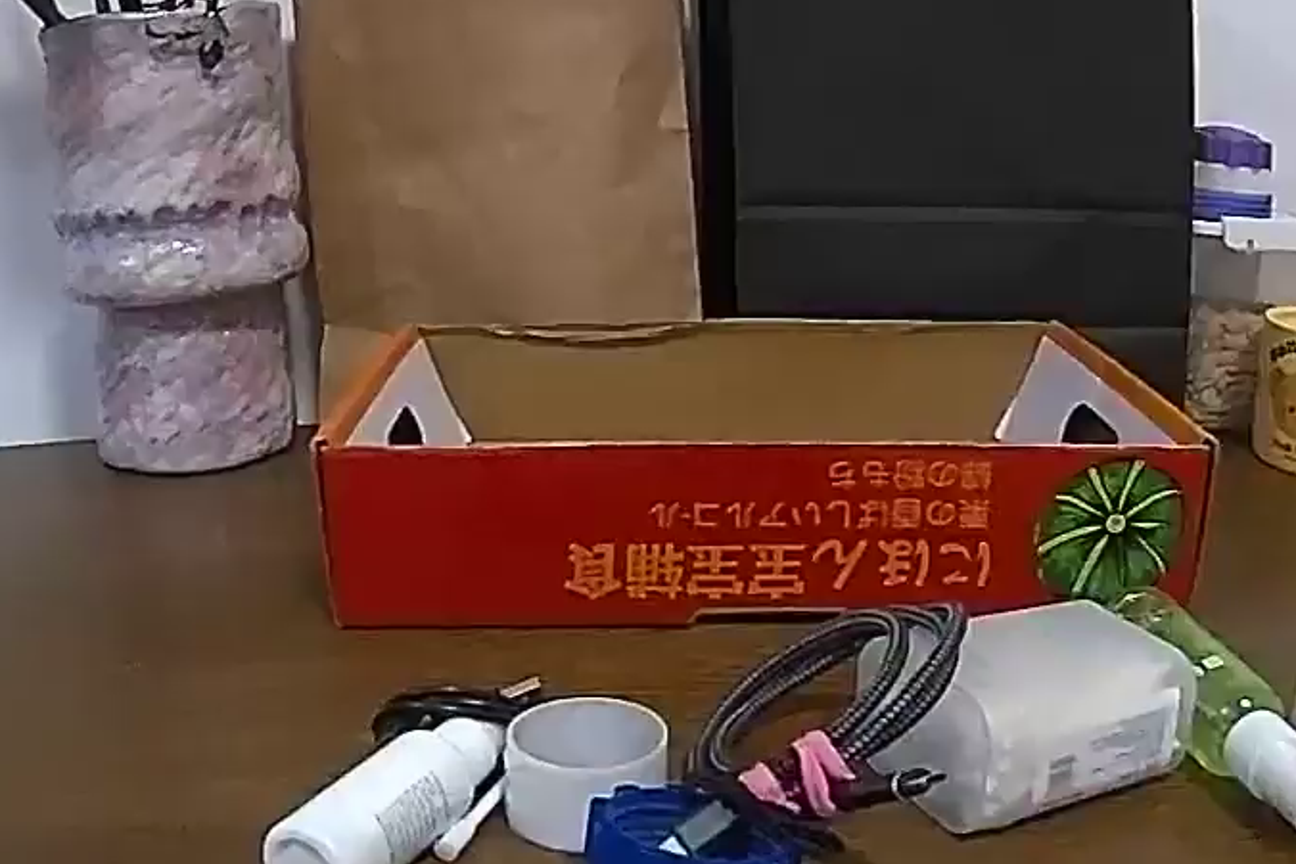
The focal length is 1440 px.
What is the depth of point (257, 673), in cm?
50.9
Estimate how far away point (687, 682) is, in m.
0.483
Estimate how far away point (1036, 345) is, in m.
0.693
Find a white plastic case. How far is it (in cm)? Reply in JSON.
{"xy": [1051, 730], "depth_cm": 37.1}
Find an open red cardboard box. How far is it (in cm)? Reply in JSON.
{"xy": [763, 529], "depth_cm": 50.7}
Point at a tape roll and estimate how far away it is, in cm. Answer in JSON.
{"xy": [585, 769], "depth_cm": 37.9}
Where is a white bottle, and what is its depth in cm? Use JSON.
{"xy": [380, 817], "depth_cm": 36.3}
